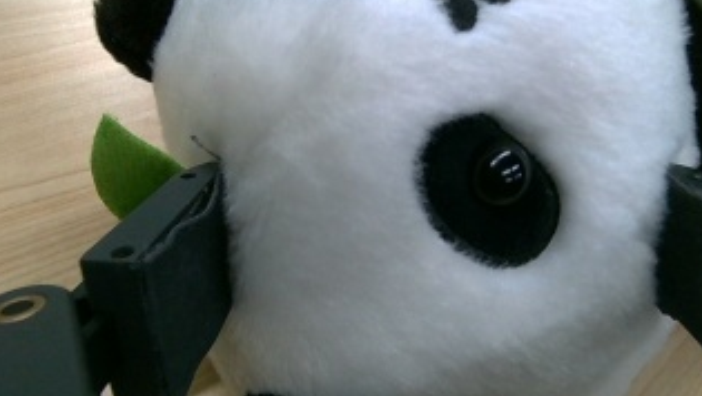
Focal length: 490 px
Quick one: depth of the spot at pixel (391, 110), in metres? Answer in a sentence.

The depth is 0.068 meters.

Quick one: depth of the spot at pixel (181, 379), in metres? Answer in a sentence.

The depth is 0.071 meters.

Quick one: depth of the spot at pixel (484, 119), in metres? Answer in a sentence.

The depth is 0.069 meters.

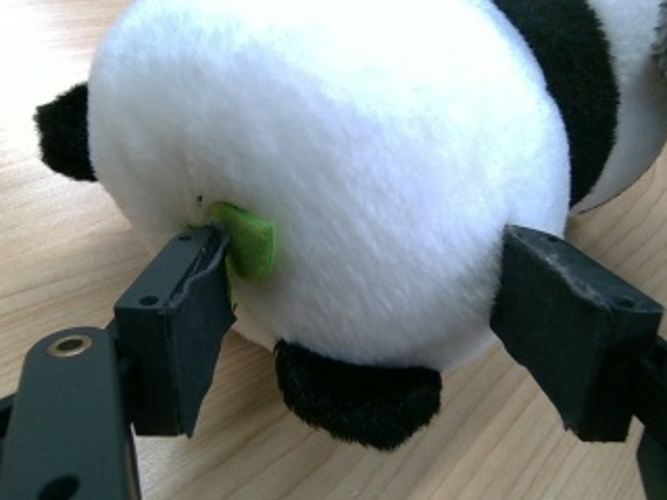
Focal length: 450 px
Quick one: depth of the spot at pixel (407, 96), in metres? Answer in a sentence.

The depth is 0.095 meters.

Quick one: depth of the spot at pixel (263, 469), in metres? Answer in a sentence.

The depth is 0.134 meters.

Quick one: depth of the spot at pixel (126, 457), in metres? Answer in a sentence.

The depth is 0.048 meters.

